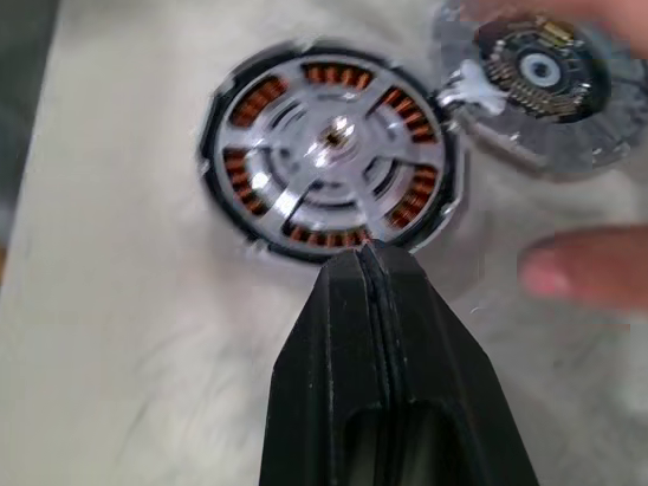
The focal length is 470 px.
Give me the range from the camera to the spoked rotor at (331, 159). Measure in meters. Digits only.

0.169

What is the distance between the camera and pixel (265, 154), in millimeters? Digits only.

169

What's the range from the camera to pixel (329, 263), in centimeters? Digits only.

8.6

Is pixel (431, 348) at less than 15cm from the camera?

yes

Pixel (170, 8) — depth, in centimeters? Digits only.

22.5

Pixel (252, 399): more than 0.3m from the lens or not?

no

